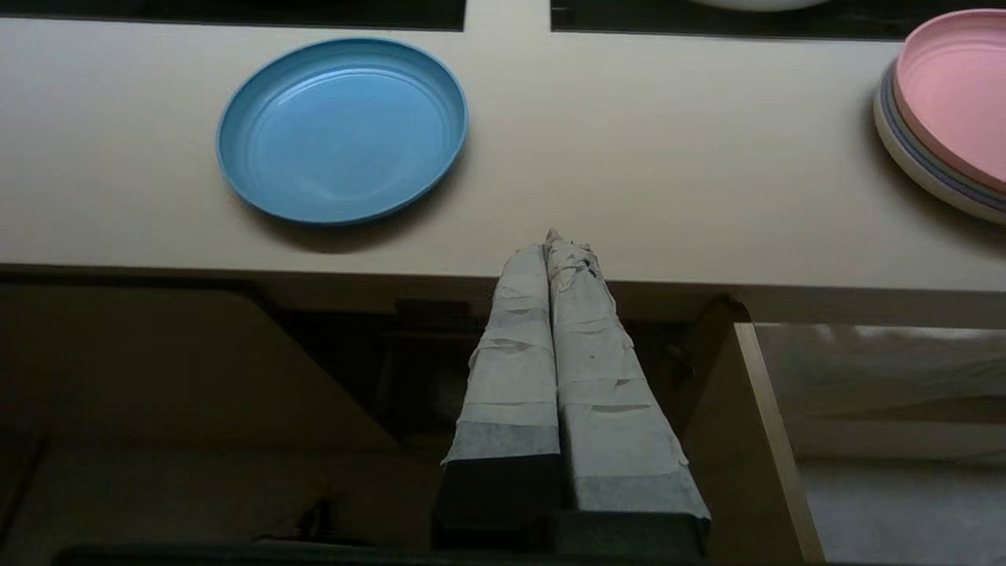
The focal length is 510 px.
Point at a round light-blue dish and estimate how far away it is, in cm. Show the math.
Position in the image: (341, 130)
Opposite edges: (217, 132), (467, 132)
Span in the image = 467 - 217 = 250 px
Physical span ~ 19.9 cm
Depth = focal length * physical span / span in the image = 510 * 19.9 / 250 = 40.6 cm
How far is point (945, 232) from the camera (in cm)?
39.5
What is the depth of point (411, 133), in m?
0.433
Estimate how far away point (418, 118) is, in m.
0.439
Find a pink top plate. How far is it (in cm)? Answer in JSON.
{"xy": [950, 101], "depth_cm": 42.9}
